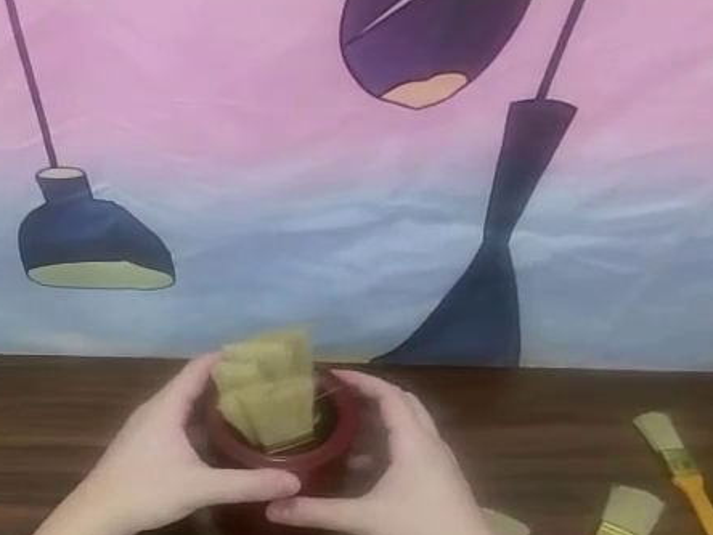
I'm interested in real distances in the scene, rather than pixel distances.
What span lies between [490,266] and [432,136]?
0.14 meters

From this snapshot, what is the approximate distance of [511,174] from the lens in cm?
52.2

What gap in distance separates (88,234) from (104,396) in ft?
0.71

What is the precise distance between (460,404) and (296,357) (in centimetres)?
24.7

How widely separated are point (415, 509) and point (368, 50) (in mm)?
289

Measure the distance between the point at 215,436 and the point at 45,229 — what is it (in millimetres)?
205

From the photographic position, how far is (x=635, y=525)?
0.59m

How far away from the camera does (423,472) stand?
46.1 cm

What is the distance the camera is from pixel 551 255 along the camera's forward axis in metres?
0.57

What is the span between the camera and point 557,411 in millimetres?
677

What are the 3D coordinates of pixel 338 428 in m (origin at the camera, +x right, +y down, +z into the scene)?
(-0.011, 0.115, 0.481)

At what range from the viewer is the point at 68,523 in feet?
1.34

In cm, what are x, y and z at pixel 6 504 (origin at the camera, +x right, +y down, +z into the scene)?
(-28.1, 20.9, 55.9)

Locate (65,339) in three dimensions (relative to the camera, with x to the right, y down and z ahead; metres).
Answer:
(-0.265, 0.071, 0.662)

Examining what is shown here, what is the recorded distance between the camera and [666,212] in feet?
1.79

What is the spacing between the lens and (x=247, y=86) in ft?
1.42

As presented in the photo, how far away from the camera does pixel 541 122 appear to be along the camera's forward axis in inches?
19.37

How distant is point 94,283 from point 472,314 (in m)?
0.30
